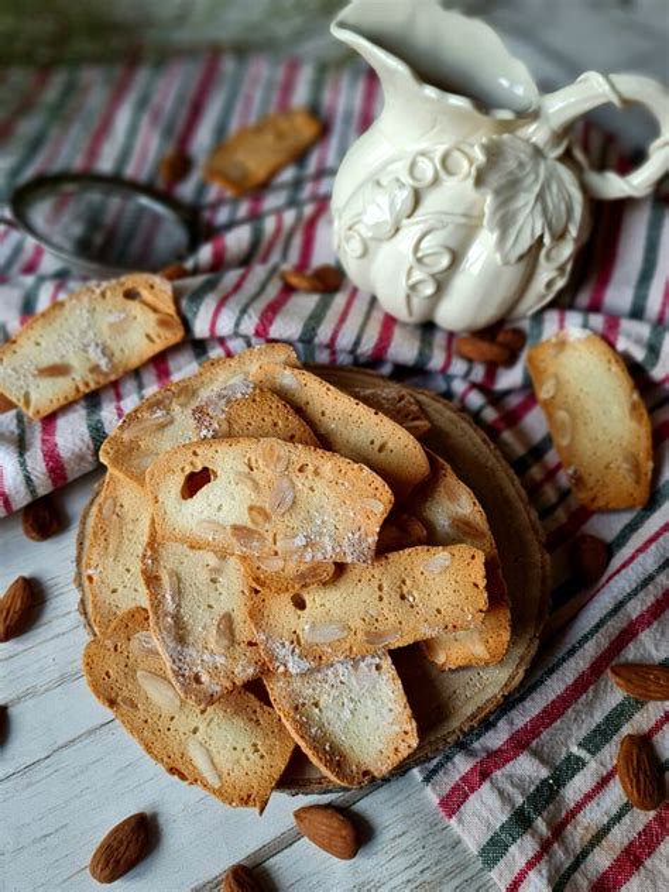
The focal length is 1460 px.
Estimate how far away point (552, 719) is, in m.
0.45
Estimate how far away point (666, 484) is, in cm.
49.9
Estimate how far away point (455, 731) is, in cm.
44.1
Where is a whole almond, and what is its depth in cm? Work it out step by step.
Pixel: (640, 772)
Opposite edges: (630, 734), (651, 810)
Apparent span = sqrt((651 - 630)^2 + (810 - 734)^2) = 79 px
Actual span ≈ 2.4 cm
Distance = focal length * actual span / apparent span = 1460 * 2.4 / 79 = 44.4 cm
